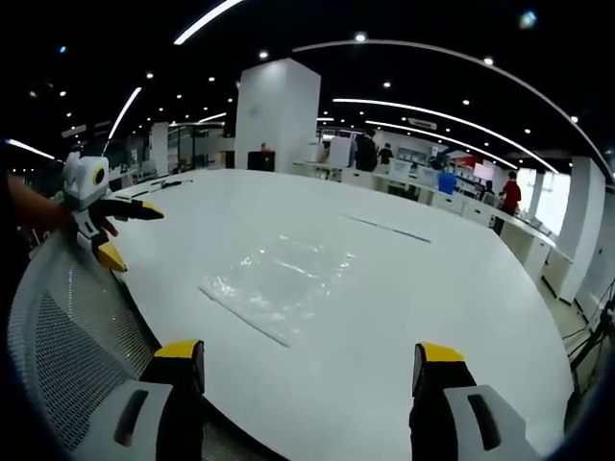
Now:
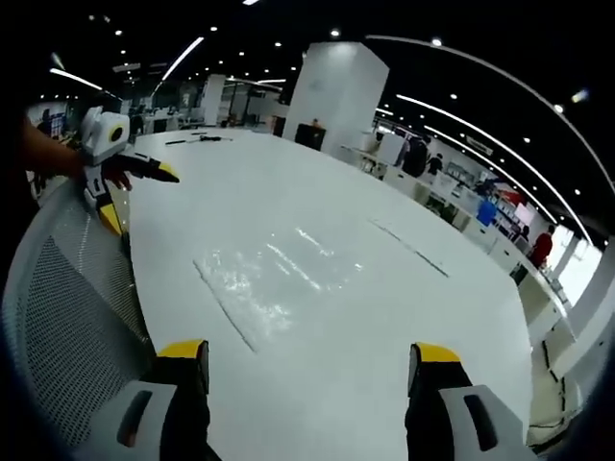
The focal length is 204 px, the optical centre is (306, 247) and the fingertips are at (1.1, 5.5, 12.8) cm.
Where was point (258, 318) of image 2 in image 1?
[277, 318]
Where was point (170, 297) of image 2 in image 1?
[185, 322]
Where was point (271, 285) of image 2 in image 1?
[277, 288]
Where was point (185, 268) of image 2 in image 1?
[192, 294]
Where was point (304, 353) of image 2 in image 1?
[332, 337]
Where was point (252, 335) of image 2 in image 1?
[278, 334]
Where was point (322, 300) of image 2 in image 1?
[328, 288]
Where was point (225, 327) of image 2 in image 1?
[249, 333]
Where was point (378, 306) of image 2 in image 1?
[380, 281]
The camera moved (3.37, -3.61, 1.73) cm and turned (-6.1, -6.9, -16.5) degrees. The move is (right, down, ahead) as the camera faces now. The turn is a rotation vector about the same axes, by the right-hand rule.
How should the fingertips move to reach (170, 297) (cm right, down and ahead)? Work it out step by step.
Same point in image 1: (185, 322)
Lens distortion: too large to triangulate
Depth by eye ≈ 21.7 cm
Right of the camera ≈ -17.8 cm
Down from the camera ≈ 6.5 cm
Offset = (right, down, depth) − fingertips = (-17.8, 6.5, 21.7) − (1.1, 5.5, 12.8) = (-18.9, 1.0, 8.9) cm
If I closed now, would that point be between the fingertips? no
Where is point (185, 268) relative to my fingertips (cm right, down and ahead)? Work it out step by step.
Same point in image 1: (192, 294)
Lens distortion: significant, but it mostly cancels in the depth
Without the rotation = (192, 294) rotated by (6.1, 6.9, 16.5) degrees = (218, 241)
Disparity in x = 218 − 185 = 33 px
Pixels from centre = 218 − 306 = -88 px
Depth = (focal length × move right − pixels from centre × move ahead) ÷ disparity = (204 × 3.37 − (-88) × 1.73) ÷ 33 = (687.48 − (-152.24)) ÷ 33 = 839.72 ÷ 33 = 25.4 cm
Right of the camera ≈ -17.3 cm
Down from the camera ≈ 3.0 cm
Offset = (right, down, depth) − fingertips = (-17.3, 3.0, 25.4) − (1.1, 5.5, 12.8) = (-18.4, -2.5, 12.6) cm
If I closed now, would that point be between the fingertips? no
